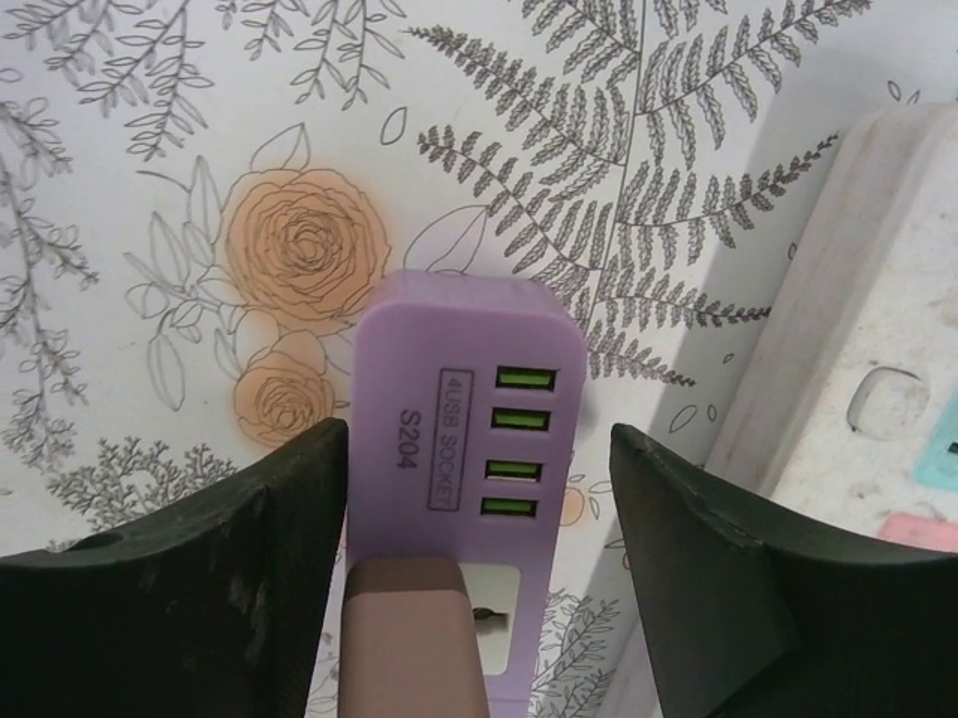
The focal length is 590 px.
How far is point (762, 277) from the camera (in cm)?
15.0
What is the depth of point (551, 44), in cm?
13.0
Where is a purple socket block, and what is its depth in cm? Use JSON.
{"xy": [464, 337], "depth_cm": 11.8}
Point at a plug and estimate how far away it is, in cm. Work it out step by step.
Position in the image: (412, 642)
Edge pixels: (342, 637), (475, 637)
Apparent span = 475 − 342 = 133 px
Physical span ≈ 2.6 cm
Distance = focal length × physical span ÷ apparent span = 590 × 2.6 ÷ 133 = 11.5 cm
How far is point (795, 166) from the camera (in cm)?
14.2
